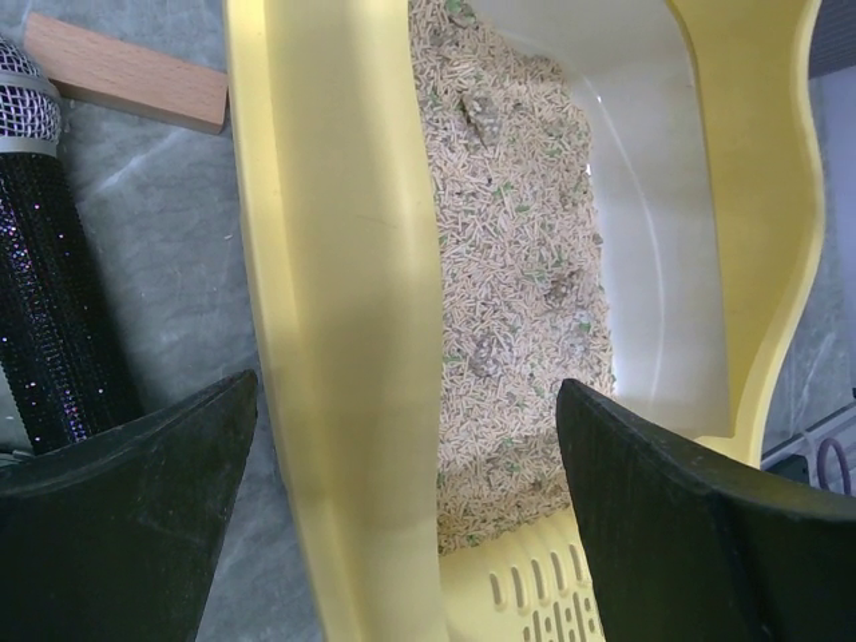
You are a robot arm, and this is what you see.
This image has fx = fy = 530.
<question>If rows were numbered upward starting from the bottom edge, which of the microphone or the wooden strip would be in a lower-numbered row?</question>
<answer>the microphone</answer>
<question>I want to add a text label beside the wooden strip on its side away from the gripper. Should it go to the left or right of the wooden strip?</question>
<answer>left</answer>
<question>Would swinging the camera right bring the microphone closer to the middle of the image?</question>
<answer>no</answer>
